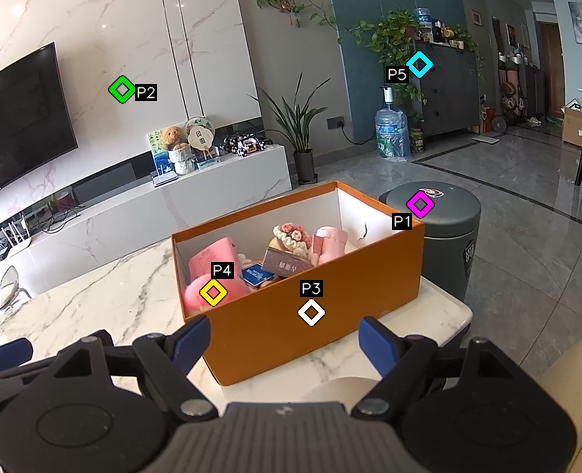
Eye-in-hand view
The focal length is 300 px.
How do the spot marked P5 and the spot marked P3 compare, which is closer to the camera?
the spot marked P3

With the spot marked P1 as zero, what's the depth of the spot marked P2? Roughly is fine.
about 0.81m

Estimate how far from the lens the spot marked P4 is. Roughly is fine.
about 0.29m

